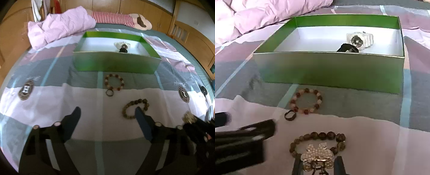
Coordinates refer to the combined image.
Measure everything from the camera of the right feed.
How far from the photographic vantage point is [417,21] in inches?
21.68

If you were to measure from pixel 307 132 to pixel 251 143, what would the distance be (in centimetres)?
14.6

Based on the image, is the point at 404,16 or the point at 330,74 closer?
the point at 330,74

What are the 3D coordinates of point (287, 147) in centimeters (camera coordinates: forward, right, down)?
(24.6, -5.0, 8.3)

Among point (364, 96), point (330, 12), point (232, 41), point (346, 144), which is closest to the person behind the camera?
point (346, 144)

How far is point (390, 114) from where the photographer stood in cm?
26.3

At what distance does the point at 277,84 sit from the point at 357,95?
159mm

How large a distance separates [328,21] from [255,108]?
0.939 ft

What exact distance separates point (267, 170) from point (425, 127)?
0.232 m

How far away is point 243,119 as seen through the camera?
30.2cm

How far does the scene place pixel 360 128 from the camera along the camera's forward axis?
253 millimetres

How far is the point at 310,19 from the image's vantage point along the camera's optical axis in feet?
1.540

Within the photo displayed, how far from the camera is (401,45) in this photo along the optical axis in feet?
0.994

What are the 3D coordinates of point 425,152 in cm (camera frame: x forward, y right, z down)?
(20.5, 13.6, 8.0)

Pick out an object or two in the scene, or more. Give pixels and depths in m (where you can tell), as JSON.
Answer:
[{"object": "pearly flower-shaped brooch", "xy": [317, 155], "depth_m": 0.122}, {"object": "dark ring", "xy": [290, 115]}, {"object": "white watch", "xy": [359, 38], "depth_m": 0.406}, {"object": "open box", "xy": [332, 69], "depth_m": 0.308}]

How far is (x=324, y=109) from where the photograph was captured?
0.293m

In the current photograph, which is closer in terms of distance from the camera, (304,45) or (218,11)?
(304,45)

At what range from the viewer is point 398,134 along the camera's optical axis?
0.768ft
